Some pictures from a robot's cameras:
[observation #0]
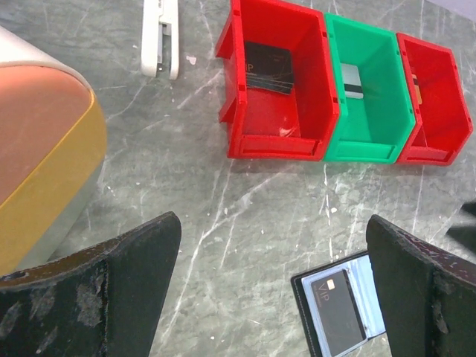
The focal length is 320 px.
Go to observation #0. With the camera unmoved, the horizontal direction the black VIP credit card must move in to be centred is left.
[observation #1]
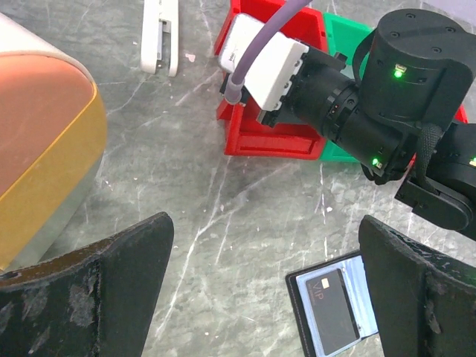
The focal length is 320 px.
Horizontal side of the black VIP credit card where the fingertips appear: left
